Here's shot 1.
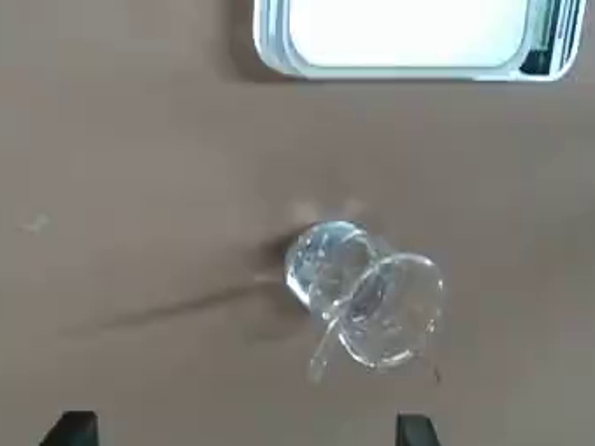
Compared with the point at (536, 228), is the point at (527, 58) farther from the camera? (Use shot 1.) No
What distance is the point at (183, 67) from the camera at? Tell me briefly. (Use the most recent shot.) The camera depth at the point at (183, 67) is 0.324 m.
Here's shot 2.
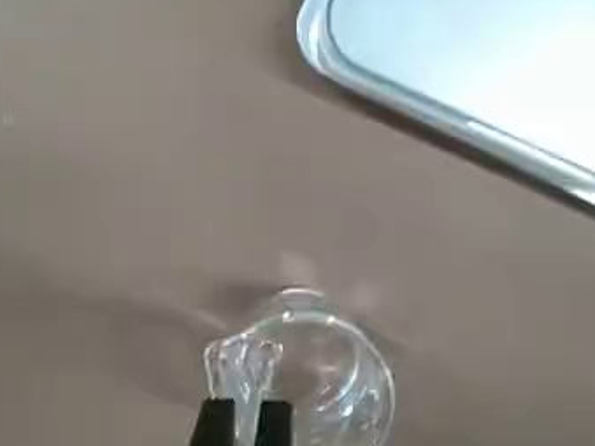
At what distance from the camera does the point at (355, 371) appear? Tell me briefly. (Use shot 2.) The point at (355, 371) sits 0.275 m from the camera.
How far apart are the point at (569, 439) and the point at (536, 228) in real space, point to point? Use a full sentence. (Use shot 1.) Measured point to point, the point at (569, 439) and the point at (536, 228) are 0.186 m apart.
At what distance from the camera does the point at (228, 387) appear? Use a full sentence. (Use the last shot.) The distance between the lens and the point at (228, 387) is 0.262 m.
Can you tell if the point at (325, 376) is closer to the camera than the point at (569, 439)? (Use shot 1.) Yes
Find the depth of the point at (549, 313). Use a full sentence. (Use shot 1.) The distance from the camera to the point at (549, 313) comes out to 0.476 m.
